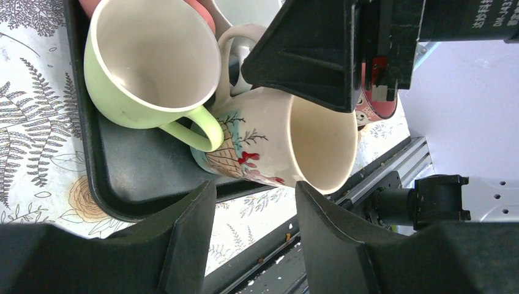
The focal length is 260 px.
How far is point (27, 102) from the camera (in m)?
0.200
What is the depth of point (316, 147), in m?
0.233
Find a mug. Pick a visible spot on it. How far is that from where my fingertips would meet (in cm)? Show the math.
Where the fingertips would meet: at (256, 183), depth ≈ 14.9 cm
Mug: at (153, 60), depth ≈ 23.2 cm
Ahead = object depth - fingertip depth = 23.2 - 14.9 = 8.3 cm
Right of the fingertips ≈ -9.3 cm
Down from the fingertips ≈ -9.7 cm
Straight-line distance = √(ahead² + right² + down²) = √(8.3² + (-9.3)² + (-9.7)²) = 15.8 cm
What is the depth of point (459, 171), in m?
0.654
